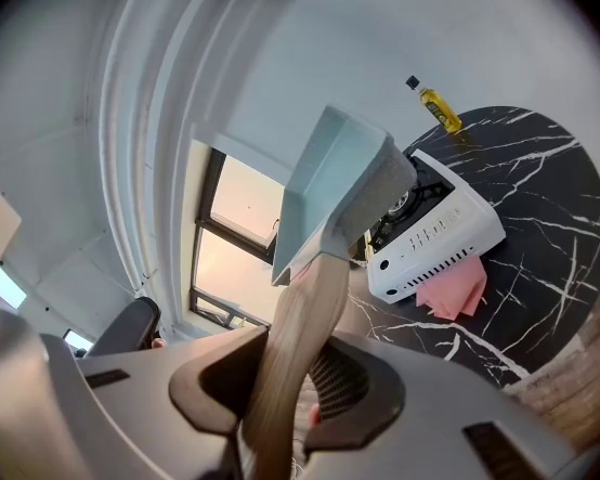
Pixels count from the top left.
The actual distance between the surface at (161, 118) and the white portable stove located at (437, 236) is close to 147.9 cm.
The actual distance between the surface at (282, 177) and the surface at (209, 329) is close to 366.8 cm.
The actual distance between the surface at (230, 163) and the surface at (173, 298) is close to 258.7 cm.
The actual distance between the surface at (290, 159) and the surface at (180, 324) is close to 429.1 cm.
The depth at the white portable stove located at (437, 236) is 22.9 cm.
Measured from the camera, the farther of the surface at (290, 159) and the surface at (209, 329) is the surface at (209, 329).
